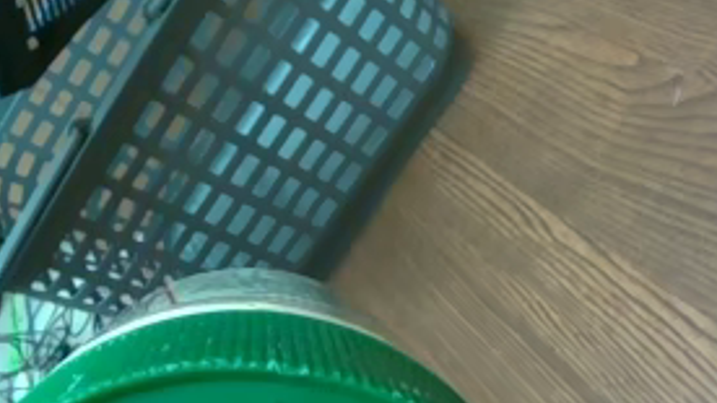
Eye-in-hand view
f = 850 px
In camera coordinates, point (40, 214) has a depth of 561 mm.
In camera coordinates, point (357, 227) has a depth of 741 mm.
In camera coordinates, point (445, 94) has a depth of 736 mm.
